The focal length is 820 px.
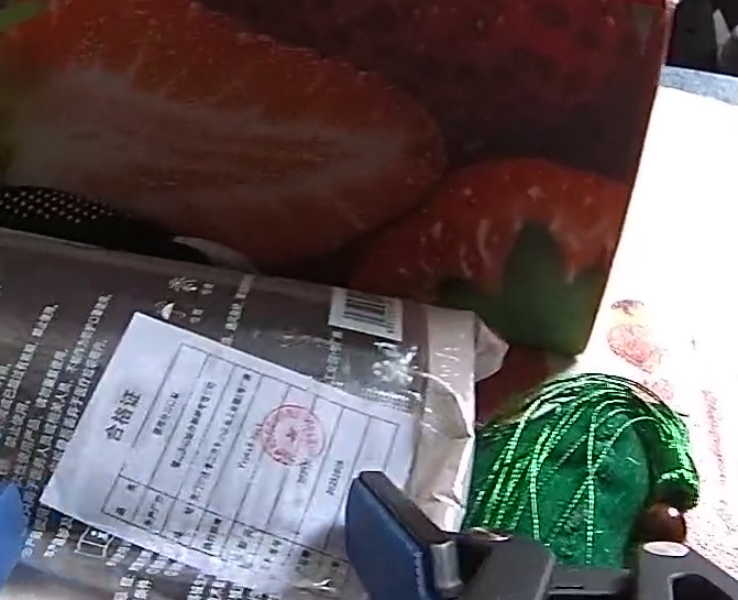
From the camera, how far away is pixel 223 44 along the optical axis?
9.37 inches

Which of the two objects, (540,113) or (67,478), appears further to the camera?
(540,113)

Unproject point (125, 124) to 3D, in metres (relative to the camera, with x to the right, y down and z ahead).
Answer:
(-0.079, -0.059, 0.260)

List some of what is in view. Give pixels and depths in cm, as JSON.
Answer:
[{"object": "mask packet", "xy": [24, 374], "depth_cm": 16.6}]

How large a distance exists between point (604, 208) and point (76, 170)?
0.587 ft

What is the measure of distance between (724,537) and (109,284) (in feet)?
0.631

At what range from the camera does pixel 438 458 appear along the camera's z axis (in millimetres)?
180

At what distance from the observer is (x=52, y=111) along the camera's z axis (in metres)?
0.261

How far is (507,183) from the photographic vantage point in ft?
0.820

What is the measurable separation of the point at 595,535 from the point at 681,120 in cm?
38.0

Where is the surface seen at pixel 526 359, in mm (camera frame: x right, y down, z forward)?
(55, 20, 283)

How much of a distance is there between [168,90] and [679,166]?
11.48 inches

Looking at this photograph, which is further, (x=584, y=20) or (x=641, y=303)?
(x=641, y=303)

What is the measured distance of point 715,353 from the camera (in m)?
0.296

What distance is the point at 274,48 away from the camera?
236mm

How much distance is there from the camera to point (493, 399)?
266mm

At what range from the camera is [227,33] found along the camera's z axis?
235 millimetres

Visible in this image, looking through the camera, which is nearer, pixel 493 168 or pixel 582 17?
pixel 582 17
